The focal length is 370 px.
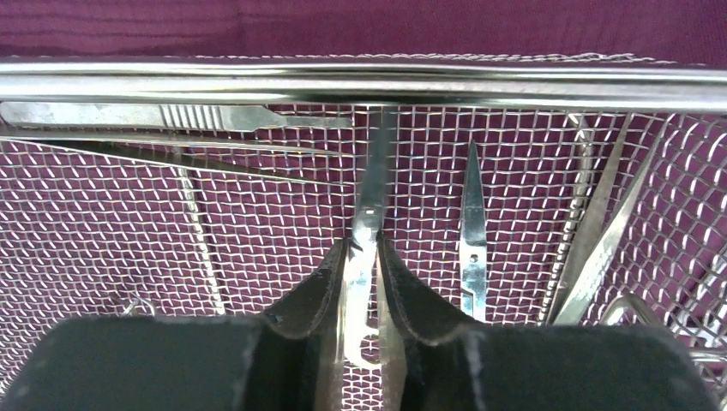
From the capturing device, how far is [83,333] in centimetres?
3.3

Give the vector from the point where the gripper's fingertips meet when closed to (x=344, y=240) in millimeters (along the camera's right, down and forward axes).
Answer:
(-7, -3, -1)

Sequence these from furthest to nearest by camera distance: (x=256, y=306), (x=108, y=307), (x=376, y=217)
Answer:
1. (x=108, y=307)
2. (x=376, y=217)
3. (x=256, y=306)

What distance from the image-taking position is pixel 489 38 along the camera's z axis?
0.115 meters

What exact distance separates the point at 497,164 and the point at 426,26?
0.053 metres

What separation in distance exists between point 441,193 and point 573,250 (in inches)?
2.30

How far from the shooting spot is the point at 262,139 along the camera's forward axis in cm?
13.4

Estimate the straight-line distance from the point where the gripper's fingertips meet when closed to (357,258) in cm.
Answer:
0.5

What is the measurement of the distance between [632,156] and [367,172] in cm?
9.2

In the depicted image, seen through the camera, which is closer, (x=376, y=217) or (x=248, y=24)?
(x=248, y=24)

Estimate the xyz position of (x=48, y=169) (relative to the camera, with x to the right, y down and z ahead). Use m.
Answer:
(-0.128, -0.014, 0.147)

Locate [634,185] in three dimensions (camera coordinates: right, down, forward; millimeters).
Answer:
(91, -7, 125)

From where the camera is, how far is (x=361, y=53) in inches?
4.75

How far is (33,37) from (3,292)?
5.40 inches

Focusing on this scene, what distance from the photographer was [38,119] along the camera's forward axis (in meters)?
0.133

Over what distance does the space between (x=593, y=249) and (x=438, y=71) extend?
3.76 inches

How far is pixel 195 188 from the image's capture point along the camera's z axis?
147 mm

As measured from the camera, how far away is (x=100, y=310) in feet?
0.611

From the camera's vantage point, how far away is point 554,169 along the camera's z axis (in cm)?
13.1

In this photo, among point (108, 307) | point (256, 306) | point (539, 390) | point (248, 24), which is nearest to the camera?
point (539, 390)

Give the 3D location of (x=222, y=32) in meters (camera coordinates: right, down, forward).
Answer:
(-0.047, -0.057, 0.120)

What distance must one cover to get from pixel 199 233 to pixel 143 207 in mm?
25

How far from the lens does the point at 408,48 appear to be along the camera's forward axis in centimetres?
11.9

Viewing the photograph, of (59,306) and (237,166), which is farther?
(59,306)

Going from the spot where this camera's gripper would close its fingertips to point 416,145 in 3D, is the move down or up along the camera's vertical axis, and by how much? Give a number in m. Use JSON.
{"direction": "up", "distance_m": 0.038}

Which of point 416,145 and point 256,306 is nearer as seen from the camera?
point 256,306

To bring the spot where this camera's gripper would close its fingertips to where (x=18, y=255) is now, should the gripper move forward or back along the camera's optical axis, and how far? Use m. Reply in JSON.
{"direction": "forward", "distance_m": 0.022}
